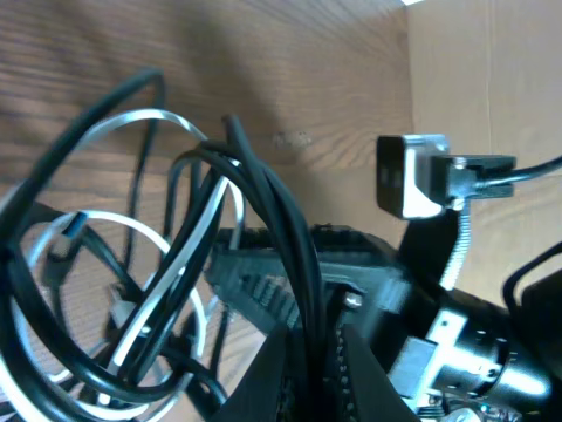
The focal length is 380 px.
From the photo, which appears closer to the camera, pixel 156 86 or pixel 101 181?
pixel 101 181

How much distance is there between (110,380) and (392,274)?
4.68 inches

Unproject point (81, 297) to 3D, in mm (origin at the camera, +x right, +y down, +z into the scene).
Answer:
(-140, 61, 281)

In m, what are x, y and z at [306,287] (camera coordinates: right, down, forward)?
(0.006, 0.019, 0.094)

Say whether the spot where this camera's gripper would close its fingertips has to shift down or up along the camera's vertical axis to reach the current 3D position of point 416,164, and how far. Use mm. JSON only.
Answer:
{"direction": "up", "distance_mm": 55}

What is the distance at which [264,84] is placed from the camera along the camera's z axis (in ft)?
1.451

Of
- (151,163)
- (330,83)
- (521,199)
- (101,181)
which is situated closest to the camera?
(101,181)

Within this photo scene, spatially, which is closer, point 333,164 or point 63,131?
point 63,131

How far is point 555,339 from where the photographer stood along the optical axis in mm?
166

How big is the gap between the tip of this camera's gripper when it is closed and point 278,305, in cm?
7.9

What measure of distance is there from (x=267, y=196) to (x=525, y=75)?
835mm

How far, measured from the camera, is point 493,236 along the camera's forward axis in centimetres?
80.7

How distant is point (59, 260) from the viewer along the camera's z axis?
260mm

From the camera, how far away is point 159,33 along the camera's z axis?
332mm

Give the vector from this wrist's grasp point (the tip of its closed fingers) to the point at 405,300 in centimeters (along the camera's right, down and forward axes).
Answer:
(4.6, 0.5, 6.4)

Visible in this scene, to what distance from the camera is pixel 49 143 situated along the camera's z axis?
0.870 ft

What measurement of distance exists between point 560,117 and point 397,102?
319 mm

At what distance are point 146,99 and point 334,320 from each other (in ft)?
0.821

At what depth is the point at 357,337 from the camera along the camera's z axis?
8.3 centimetres

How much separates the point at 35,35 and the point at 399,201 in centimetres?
25.4

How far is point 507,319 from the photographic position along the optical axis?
0.617 ft

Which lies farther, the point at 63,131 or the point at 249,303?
the point at 63,131

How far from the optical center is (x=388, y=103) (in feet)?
2.456

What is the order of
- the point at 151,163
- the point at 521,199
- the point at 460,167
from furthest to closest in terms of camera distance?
the point at 521,199, the point at 151,163, the point at 460,167

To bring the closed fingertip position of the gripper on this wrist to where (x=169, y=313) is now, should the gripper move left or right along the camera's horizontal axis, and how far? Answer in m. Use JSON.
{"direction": "left", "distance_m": 0.057}

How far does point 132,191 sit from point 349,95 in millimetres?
417

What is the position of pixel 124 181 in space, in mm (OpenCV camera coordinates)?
(-120, -23, 307)
